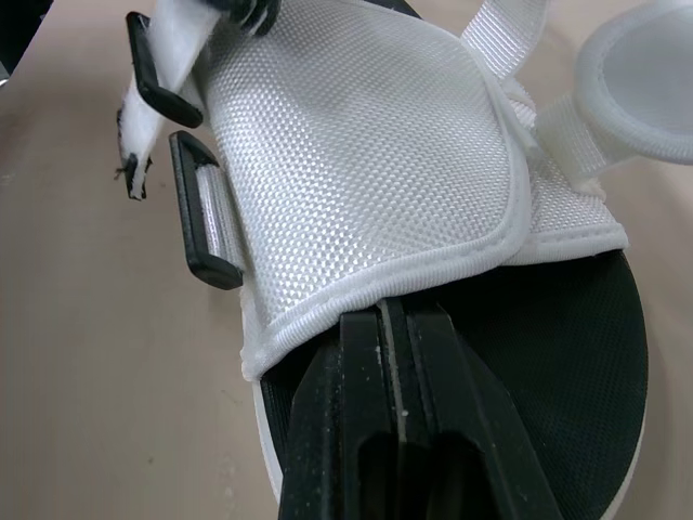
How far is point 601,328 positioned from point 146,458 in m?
0.137

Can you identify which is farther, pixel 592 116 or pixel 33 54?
pixel 33 54

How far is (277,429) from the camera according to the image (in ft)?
0.288

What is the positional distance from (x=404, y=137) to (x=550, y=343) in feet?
0.226

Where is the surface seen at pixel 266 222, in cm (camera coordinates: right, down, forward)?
(-1.8, -0.7, 9.5)

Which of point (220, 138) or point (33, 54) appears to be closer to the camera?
point (220, 138)

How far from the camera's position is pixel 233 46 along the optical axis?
104 millimetres

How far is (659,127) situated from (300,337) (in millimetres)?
98

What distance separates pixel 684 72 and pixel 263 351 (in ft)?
0.384

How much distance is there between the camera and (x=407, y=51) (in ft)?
0.400

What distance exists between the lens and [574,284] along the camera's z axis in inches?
5.00

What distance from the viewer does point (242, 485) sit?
0.117 meters

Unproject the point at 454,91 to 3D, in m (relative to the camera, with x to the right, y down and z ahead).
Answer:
(0.032, -0.048, 0.123)

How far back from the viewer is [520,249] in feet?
0.340

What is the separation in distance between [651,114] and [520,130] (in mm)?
34

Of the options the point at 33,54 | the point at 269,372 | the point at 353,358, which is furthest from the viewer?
the point at 33,54

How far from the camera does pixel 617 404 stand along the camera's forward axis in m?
0.105

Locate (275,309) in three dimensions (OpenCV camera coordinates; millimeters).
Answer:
(-15, 11, 87)

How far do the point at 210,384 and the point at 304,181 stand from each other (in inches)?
3.07

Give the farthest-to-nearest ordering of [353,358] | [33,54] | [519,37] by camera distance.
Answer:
1. [33,54]
2. [519,37]
3. [353,358]

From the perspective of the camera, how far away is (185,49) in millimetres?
96

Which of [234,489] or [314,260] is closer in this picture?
[314,260]

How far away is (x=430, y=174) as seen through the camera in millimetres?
96
